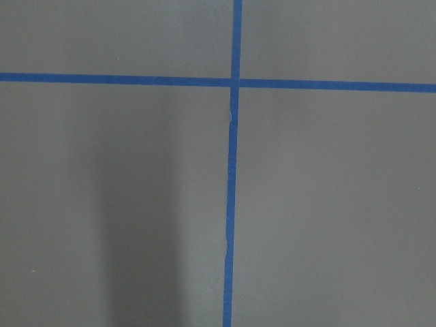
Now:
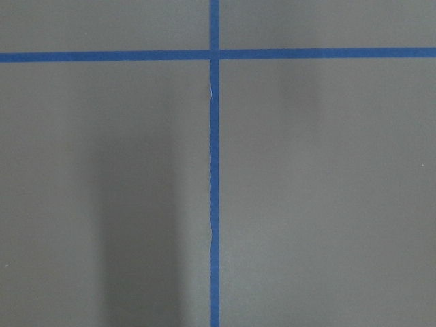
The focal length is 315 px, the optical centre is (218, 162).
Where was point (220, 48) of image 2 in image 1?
[240, 77]
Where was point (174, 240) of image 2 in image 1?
[192, 251]
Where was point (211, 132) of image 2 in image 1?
[230, 153]
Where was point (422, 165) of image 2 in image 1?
[419, 188]
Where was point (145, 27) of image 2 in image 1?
[173, 56]
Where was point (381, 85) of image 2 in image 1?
[383, 116]
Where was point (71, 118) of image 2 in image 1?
[102, 135]
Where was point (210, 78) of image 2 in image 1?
[230, 103]
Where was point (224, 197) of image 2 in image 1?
[239, 212]
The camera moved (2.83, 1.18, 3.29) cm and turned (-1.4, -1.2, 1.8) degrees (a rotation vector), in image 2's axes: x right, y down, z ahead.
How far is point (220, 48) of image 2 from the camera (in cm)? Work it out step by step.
In image 1: (240, 77)
Lens distortion: small
Without the rotation = (240, 77) rotated by (1.4, 1.2, -1.8) degrees = (244, 68)
Shift in x = 244 − 220 = 24 px
Pixels from centre = 244 − 218 = 26 px
Depth = (focal length × move right − pixels from centre × move ahead) / shift = (315 × 2.83 − 26 × 3.29) / 24 = (891.45 − 85.54) / 24 = 805.91 / 24 = 33.6 cm
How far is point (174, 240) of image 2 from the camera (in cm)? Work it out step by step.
In image 1: (192, 251)
Lens distortion: small
Without the rotation = (192, 251) rotated by (1.4, 1.2, -1.8) degrees = (201, 243)
Shift in x = 201 − 174 = 27 px
Pixels from centre = 201 − 218 = -17 px
Depth = (focal length × move right − pixels from centre × move ahead) / shift = (315 × 2.83 − (-17) × 3.29) / 27 = (891.45 − (-55.93)) / 27 = 947.38 / 27 = 35.1 cm
